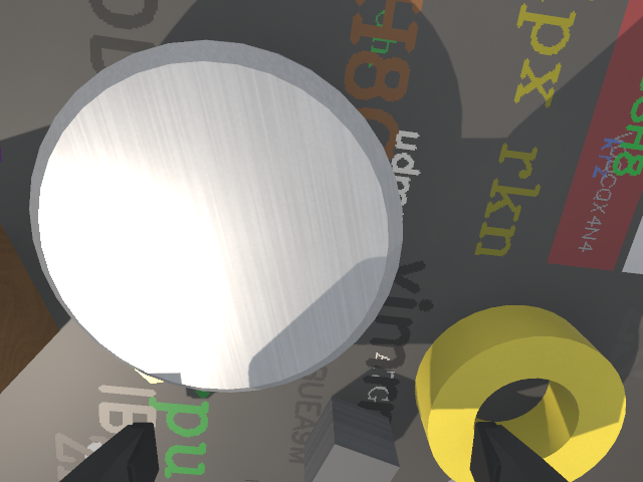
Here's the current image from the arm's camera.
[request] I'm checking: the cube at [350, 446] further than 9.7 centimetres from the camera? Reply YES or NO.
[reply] YES
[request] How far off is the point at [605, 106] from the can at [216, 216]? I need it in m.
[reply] 0.110
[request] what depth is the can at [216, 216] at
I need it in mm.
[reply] 105
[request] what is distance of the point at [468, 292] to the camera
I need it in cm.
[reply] 15.2
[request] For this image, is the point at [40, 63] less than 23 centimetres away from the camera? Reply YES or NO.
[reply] YES
